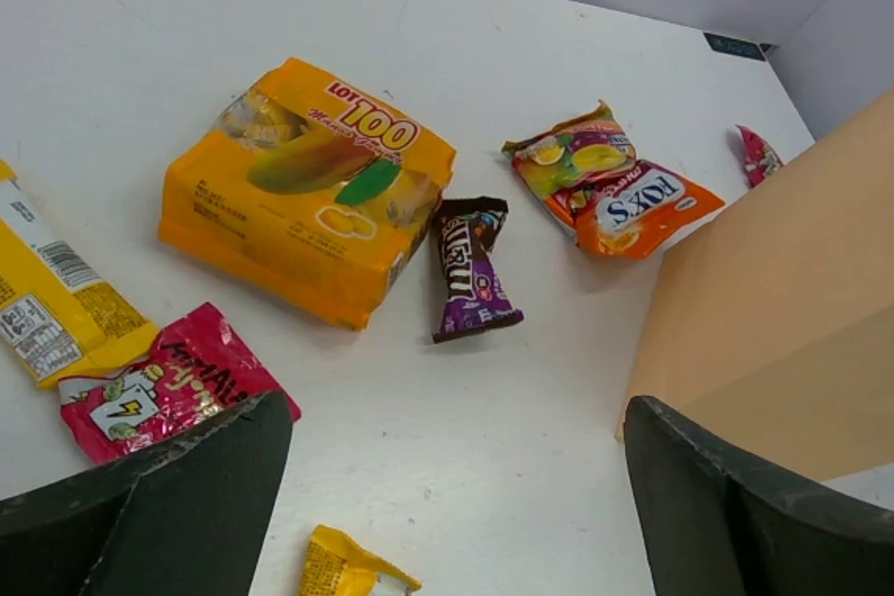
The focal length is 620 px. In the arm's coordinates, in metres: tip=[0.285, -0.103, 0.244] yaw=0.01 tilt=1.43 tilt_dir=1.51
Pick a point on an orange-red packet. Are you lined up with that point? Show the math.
Orange-red packet: at (621, 204)
Where the gripper would land if lowered straight down: (291, 565)
Error right in the picture: about 0.210 m
Error up in the picture: about 0.287 m
Picture right, in the arm's axes = (cos(yaw), sin(yaw)) = (cos(0.01), sin(0.01)) = (1.000, 0.010)
Picture up, in the arm's axes = (-sin(yaw), cos(yaw)) = (-0.010, 1.000)
Move = error right * picture right + error up * picture up = 0.210 * (1.000, 0.010) + 0.287 * (-0.010, 1.000) = (0.207, 0.289) m
Goal = tip + move = (0.285, -0.103) + (0.207, 0.289) = (0.492, 0.186) m
Length of the move = sqrt(0.207^2 + 0.289^2) = 0.355 m
Lined up (within 0.02 m)? 0.355 >= 0.02, so no
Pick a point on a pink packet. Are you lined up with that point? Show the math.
Pink packet: at (200, 371)
Where the gripper would land if lowered straight down: (291, 565)
Error right in the picture: about -0.067 m
Error up in the picture: about 0.097 m
Picture right, in the arm's axes = (cos(yaw), sin(yaw)) = (cos(0.01), sin(0.01)) = (1.000, 0.010)
Picture up, in the arm's axes = (-sin(yaw), cos(yaw)) = (-0.010, 1.000)
Move = error right * picture right + error up * picture up = -0.067 * (1.000, 0.010) + 0.097 * (-0.010, 1.000) = (-0.068, 0.096) m
Goal = tip + move = (0.285, -0.103) + (-0.068, 0.096) = (0.217, -0.007) m
Length of the move = sqrt((-0.068)^2 + 0.096^2) = 0.118 m
Lined up (within 0.02 m)? 0.118 >= 0.02, so no
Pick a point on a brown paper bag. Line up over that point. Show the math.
Brown paper bag: at (816, 332)
Where the gripper would land if lowered straight down: (291, 565)
Error right in the picture: about 0.227 m
Error up in the picture: about 0.106 m
Picture right, in the arm's axes = (cos(yaw), sin(yaw)) = (cos(0.01), sin(0.01)) = (1.000, 0.010)
Picture up, in the arm's axes = (-sin(yaw), cos(yaw)) = (-0.010, 1.000)
Move = error right * picture right + error up * picture up = 0.227 * (1.000, 0.010) + 0.106 * (-0.010, 1.000) = (0.226, 0.108) m
Goal = tip + move = (0.285, -0.103) + (0.226, 0.108) = (0.511, 0.005) m
Length of the move = sqrt(0.226^2 + 0.108^2) = 0.250 m
Lined up before the move (within 0.02 m)? 0.250 >= 0.02, so no
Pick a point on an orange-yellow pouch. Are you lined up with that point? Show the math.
Orange-yellow pouch: at (308, 196)
Where the gripper would land if lowered straight down: (291, 565)
Error right in the picture: about -0.031 m, after correcting for the viewing angle (in raw pixels, the point is right of the landing spot)
Error up in the picture: about 0.193 m
Picture right, in the arm's axes = (cos(yaw), sin(yaw)) = (cos(0.01), sin(0.01)) = (1.000, 0.010)
Picture up, in the arm's axes = (-sin(yaw), cos(yaw)) = (-0.010, 1.000)
Move = error right * picture right + error up * picture up = -0.031 * (1.000, 0.010) + 0.193 * (-0.010, 1.000) = (-0.033, 0.193) m
Goal = tip + move = (0.285, -0.103) + (-0.033, 0.193) = (0.252, 0.090) m
Length of the move = sqrt((-0.033)^2 + 0.193^2) = 0.196 m
Lined up (within 0.02 m)? 0.196 >= 0.02, so no
